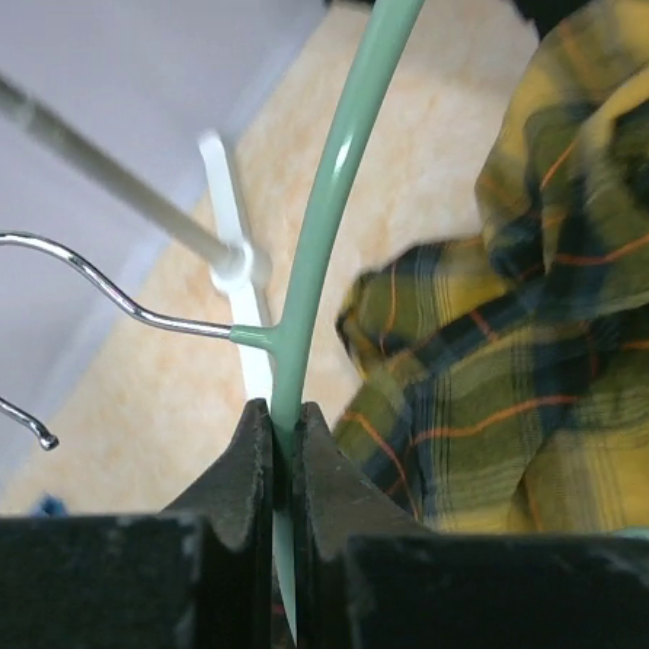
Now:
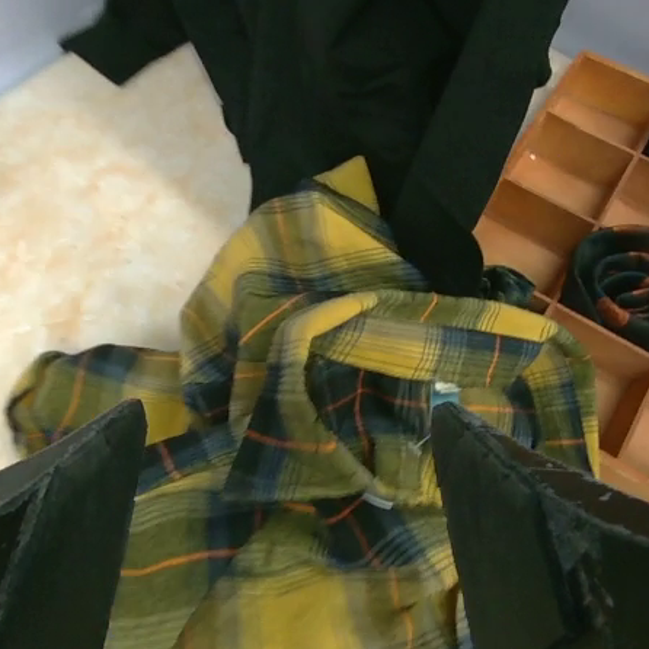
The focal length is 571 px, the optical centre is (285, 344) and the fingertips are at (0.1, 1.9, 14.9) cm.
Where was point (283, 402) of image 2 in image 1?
[590, 208]
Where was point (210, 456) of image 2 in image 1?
[528, 311]
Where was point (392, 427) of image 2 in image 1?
out of view
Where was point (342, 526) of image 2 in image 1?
out of view
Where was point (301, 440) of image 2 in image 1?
[622, 243]
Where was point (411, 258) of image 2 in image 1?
out of view
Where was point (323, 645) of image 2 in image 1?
out of view
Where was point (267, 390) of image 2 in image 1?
[572, 208]
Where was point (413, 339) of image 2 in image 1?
out of view
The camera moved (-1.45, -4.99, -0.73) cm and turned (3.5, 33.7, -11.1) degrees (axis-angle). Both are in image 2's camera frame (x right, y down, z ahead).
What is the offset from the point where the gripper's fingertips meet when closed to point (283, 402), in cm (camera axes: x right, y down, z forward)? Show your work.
Same point in image 1: (590, 208)
Lens distortion: small
Corrected for the turn = (590, 208) rotated by (-3.5, -33.7, 11.1) degrees = (244, 282)
Shift in y = 282 − 402 = -120 px
Pixels from centre = 282 − 344 = -62 px
Depth = (focal length × move down − pixels from centre × move ahead) ÷ shift = (571 × (-4.99) − (-62) × (-0.73)) ÷ (-120) = (-2849.29 − 45.26) ÷ (-120) = -2894.55 ÷ (-120) = 24.1 cm
Right of the camera = (x − centre x) × depth ÷ focal length = (283 − 285) × 24.1 ÷ 571 = -0.1 cm
Down from the camera = (y − centre y) × depth ÷ focal length = (402 − 344) × 24.1 ÷ 571 = 2.4 cm
From the fingertips = (right, down, depth) − fingertips = (-0.1, 2.4, 24.1) − (0.1, 1.9, 14.9) = (-0.2, 0.5, 9.2) cm
Between the fingers? no
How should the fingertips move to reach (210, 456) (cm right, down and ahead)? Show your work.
Same point in image 1: (528, 311)
Lens distortion: small
Corrected for the turn = (528, 311) rotated by (-3.5, -33.7, 11.1) degrees = (178, 360)
Shift in y = 360 − 456 = -96 px
Pixels from centre = 360 − 344 = 16 px
Depth = (focal length × move down − pixels from centre × move ahead) ÷ shift = (571 × (-4.99) − 16 × (-0.73)) ÷ (-96) = (-2849.29 − (-11.68)) ÷ (-96) = -2837.61 ÷ (-96) = 29.6 cm
Right of the camera = (x − centre x) × depth ÷ focal length = (210 − 285) × 29.6 ÷ 571 = -3.9 cm
Down from the camera = (y − centre y) × depth ÷ focal length = (456 − 344) × 29.6 ÷ 571 = 5.8 cm
From the fingertips = (right, down, depth) − fingertips = (-3.9, 5.8, 29.6) − (0.1, 1.9, 14.9) = (-4.0, 3.9, 14.7) cm
Between the fingers? no
